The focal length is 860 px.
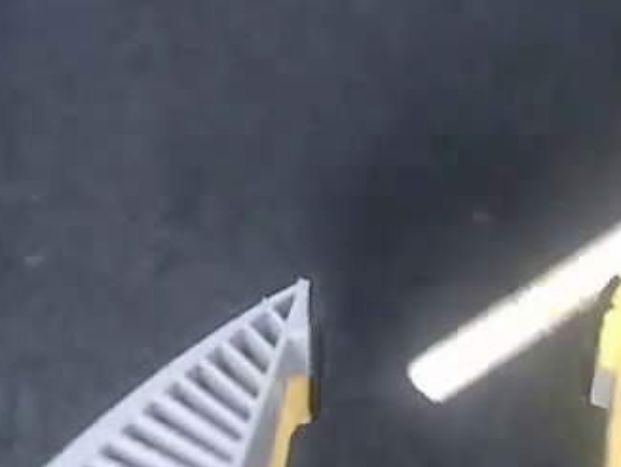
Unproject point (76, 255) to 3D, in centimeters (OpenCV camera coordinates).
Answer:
(-3.5, 0.3, 13.6)

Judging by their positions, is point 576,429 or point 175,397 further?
point 576,429

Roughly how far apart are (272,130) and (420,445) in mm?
56

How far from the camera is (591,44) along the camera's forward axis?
0.119 m

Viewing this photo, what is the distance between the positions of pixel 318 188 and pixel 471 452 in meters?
0.050

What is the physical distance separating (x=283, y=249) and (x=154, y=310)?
0.022m

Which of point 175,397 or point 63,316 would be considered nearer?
point 175,397

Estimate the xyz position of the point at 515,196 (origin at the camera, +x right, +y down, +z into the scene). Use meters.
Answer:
(0.031, -0.005, 0.127)

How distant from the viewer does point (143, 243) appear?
135 millimetres

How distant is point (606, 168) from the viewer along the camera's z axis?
0.407ft

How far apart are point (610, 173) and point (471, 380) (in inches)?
1.55

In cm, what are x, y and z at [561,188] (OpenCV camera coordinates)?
(3.7, -0.7, 12.6)

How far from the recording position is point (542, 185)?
126 millimetres

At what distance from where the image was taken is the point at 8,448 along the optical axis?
0.148 m

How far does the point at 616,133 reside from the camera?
122 millimetres

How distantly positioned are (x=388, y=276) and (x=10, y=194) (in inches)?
2.27

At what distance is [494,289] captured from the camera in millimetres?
132

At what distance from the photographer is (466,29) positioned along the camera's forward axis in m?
0.120

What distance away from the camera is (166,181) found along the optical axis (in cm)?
13.1
